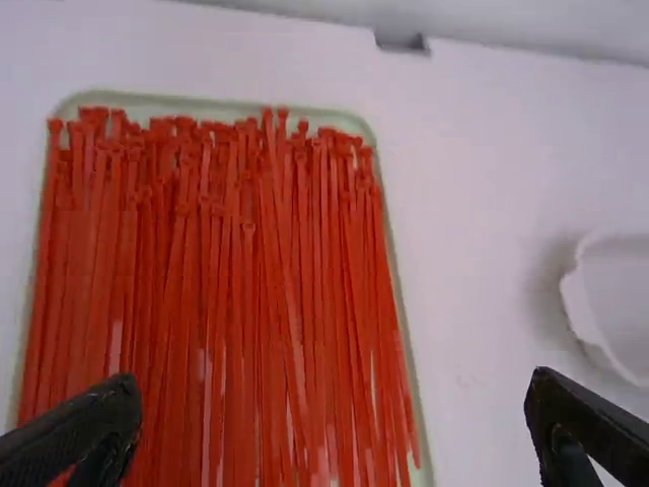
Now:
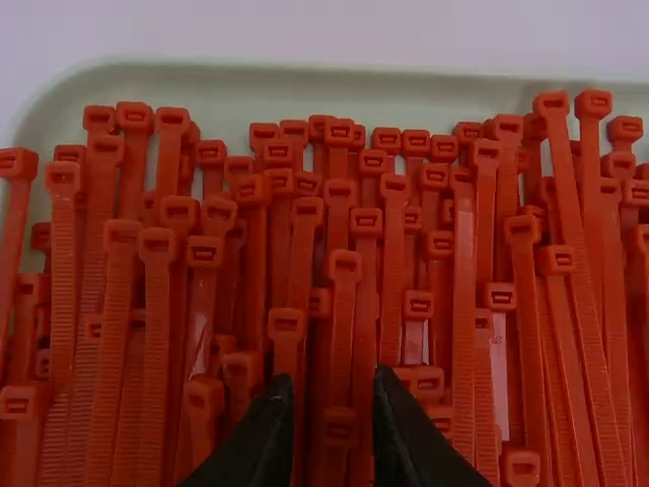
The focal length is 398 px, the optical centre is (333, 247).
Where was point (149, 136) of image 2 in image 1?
[107, 119]
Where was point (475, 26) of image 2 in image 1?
[246, 84]
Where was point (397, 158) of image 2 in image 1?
[210, 132]
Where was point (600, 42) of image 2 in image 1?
[299, 93]
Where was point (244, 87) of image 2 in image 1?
[146, 103]
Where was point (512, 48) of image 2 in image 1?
[262, 93]
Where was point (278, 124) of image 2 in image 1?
[162, 117]
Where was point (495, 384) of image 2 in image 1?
[241, 204]
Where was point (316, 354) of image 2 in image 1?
[175, 192]
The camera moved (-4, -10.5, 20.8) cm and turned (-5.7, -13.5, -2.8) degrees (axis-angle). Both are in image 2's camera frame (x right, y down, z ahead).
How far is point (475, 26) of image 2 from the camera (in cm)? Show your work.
Match in image 1: (246, 84)
Lens distortion: small
With the camera's turn undone = (246, 84) rotated by (5.7, 13.5, 2.8) degrees = (349, 38)
Parallax in x = 349 - 475 = -126 px
Pixels from centre = 349 - 333 = 16 px
Depth = (focal length * move right - pixels from centre * move ahead) / parallax = (398 * (-4) - 16 * 20.8) / (-126) = (-1592 - 332.8) / (-126) = -1924.8 / (-126) = 15.3 cm
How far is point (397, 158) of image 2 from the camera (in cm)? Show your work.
Match in image 1: (210, 132)
Lens distortion: small
With the camera's turn undone = (210, 132) rotated by (5.7, 13.5, 2.8) degrees = (312, 90)
Parallax in x = 312 - 397 = -85 px
Pixels from centre = 312 - 333 = -21 px
Depth = (focal length * move right - pixels from centre * move ahead) / parallax = (398 * (-4) - (-21) * 20.8) / (-85) = (-1592 - (-436.8)) / (-85) = -1155.2 / (-85) = 13.6 cm
